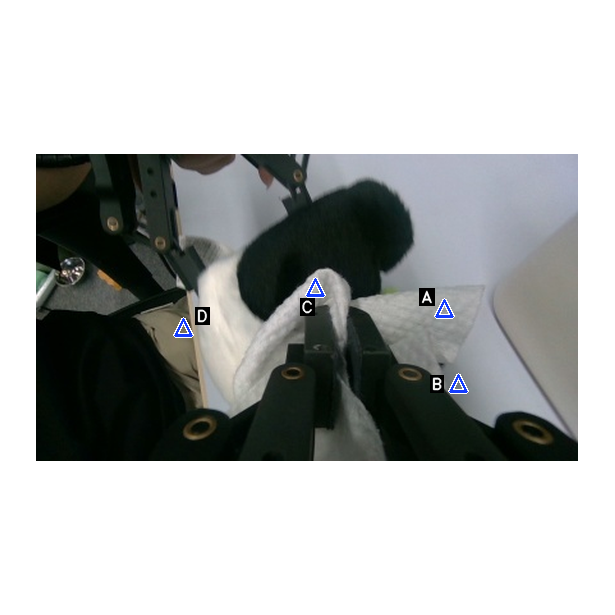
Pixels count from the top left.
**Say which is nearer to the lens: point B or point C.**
point C

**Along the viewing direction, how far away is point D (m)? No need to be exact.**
about 0.39 m

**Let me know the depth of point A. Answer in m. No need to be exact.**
about 0.12 m

